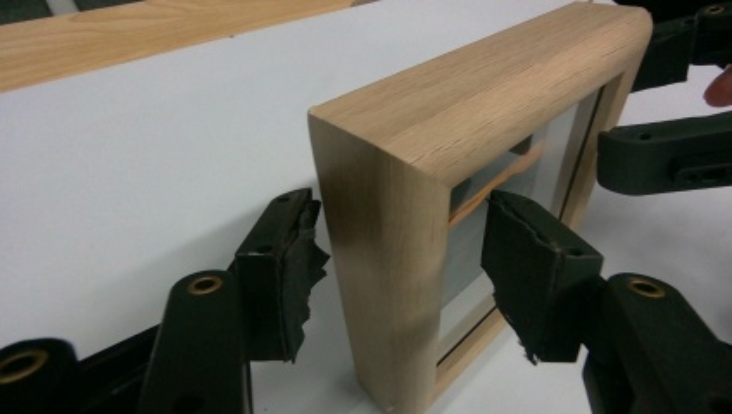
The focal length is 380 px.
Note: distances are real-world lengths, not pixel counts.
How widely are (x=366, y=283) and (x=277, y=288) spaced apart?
27 mm

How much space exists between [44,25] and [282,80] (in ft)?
0.594

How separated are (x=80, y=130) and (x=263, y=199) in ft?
0.350

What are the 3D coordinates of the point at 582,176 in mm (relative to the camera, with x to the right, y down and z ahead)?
(83, -12, 144)

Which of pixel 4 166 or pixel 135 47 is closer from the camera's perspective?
pixel 4 166

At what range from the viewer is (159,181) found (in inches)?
7.54

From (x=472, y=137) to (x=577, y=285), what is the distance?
0.104 feet

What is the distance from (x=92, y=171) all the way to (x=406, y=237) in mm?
188

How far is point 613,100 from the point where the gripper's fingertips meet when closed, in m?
0.079

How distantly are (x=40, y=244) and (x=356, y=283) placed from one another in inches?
6.19

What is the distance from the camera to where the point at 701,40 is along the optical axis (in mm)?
145

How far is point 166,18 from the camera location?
0.296 meters

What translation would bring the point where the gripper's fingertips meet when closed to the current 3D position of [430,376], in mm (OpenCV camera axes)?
(10, 45, 2)

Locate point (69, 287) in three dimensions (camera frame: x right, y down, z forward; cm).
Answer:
(-12.5, 3.4, 15.7)

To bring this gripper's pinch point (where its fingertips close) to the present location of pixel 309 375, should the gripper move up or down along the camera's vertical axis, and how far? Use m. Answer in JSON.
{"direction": "down", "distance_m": 0.062}

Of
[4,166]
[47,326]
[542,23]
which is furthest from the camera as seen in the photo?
[4,166]

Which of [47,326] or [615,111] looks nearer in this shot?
[615,111]

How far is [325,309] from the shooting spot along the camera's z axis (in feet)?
0.561

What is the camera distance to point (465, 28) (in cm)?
33.0

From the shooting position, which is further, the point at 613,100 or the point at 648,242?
the point at 648,242

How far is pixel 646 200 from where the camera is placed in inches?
9.78

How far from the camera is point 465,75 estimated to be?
0.276ft

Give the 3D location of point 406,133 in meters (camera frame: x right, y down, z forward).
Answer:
(0.007, -0.013, 0.067)

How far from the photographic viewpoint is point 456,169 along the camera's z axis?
69mm

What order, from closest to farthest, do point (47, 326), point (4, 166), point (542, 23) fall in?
point (542, 23) → point (47, 326) → point (4, 166)

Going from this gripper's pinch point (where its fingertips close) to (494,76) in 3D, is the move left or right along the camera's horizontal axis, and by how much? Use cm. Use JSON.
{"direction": "right", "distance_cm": 1.9}

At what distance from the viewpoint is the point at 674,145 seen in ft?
0.362
